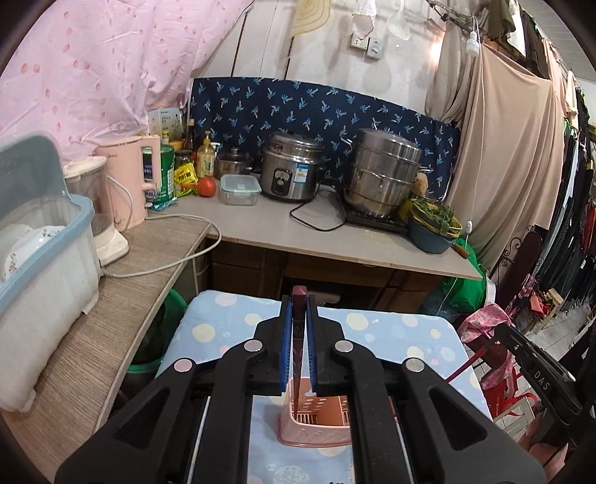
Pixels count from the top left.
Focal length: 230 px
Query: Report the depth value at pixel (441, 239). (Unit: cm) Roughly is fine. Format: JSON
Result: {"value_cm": 74}
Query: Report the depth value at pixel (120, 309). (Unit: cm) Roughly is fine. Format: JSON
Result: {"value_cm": 31}
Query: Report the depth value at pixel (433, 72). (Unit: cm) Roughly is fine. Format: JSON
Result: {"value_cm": 88}
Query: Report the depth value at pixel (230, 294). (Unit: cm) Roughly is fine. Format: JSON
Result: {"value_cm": 50}
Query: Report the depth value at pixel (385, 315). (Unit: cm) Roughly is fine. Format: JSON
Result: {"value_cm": 52}
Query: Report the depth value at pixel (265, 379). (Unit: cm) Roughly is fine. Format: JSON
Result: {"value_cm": 6}
